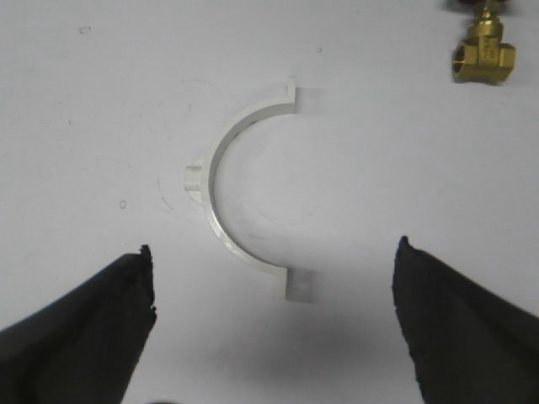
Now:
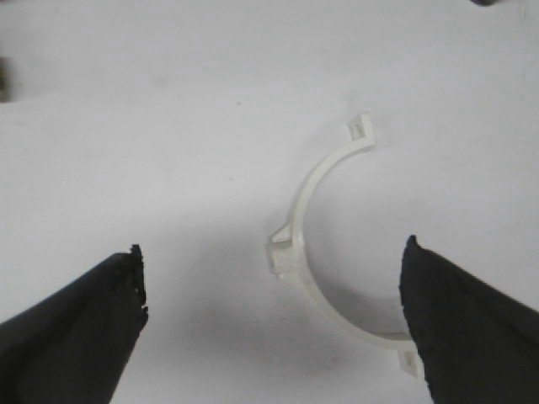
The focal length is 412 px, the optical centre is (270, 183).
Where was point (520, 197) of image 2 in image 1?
out of view
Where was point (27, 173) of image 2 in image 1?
[495, 142]
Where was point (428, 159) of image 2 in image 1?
out of view
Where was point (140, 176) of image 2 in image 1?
out of view
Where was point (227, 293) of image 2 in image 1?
out of view
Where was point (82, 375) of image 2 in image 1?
on the gripper
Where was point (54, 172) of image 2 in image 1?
[515, 146]
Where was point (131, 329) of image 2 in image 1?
on the gripper
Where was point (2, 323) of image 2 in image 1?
on the gripper
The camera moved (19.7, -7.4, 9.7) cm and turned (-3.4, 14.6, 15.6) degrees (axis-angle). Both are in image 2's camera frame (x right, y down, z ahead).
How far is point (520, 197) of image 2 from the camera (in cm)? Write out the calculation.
In image 1: out of view, so can't triangulate
Estimated depth ≈ 27.1 cm
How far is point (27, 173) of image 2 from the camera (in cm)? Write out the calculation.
In image 1: (495, 142)
Lens distortion: small
Without the rotation = (495, 142) rotated by (3.4, -14.6, -15.6) degrees = (356, 81)
Shift in x = 356 − 27 = 329 px
Pixels from centre = 356 − 270 = 86 px
Depth = (focal length × move right − pixels from centre × move ahead) ÷ shift = (412 × 19.7 − 86 × 9.7) ÷ 329 = (8116.4 − 834.2) ÷ 329 = 7282.2 ÷ 329 = 22.1 cm
